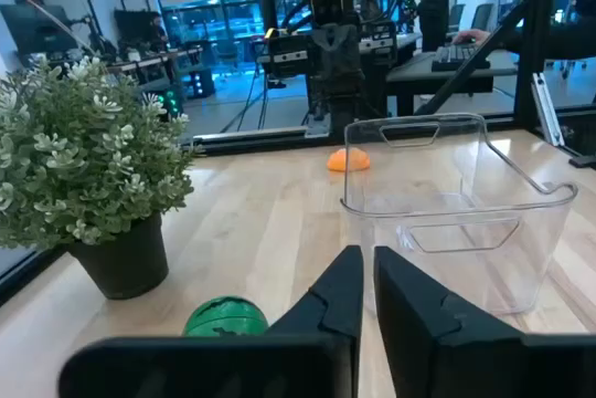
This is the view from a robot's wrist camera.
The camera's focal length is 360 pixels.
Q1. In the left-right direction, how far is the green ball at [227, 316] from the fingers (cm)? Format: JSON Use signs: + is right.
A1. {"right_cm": -8.7}

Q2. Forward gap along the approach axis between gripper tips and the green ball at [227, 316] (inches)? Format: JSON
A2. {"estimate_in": 4.3}

